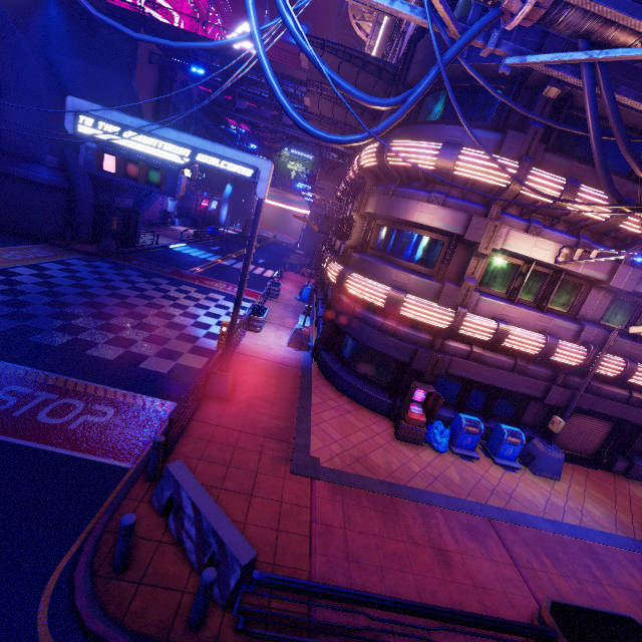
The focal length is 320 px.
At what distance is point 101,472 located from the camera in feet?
22.7

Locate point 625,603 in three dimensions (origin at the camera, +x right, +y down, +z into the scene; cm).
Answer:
(707, 656, 745)

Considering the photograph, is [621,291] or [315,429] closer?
[315,429]

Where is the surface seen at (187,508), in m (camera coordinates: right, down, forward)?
(-2.45, 3.42, 5.87)

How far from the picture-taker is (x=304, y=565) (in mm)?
6141

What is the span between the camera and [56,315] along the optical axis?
1269 cm

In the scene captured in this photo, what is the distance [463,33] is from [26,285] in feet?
60.5

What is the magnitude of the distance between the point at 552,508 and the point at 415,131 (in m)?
12.9

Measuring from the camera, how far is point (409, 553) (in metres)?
7.05

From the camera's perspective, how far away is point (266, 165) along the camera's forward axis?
8578 mm

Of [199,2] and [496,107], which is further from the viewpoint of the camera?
[199,2]

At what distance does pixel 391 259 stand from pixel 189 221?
46.9 metres

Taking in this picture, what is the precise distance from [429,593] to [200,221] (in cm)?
5511

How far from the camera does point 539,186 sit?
9539mm

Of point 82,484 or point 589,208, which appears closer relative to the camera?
point 82,484

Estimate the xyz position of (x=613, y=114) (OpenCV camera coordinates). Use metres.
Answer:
(6.27, -4.42, 6.88)

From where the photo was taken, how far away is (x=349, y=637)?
497 centimetres

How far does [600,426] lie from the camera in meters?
13.4

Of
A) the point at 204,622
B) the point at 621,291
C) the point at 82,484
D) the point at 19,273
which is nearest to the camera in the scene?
the point at 204,622

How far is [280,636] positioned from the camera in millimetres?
4930

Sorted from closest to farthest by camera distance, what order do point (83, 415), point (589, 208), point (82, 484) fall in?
point (82, 484), point (83, 415), point (589, 208)

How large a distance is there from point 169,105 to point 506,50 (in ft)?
71.6

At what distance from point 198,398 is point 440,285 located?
869 centimetres
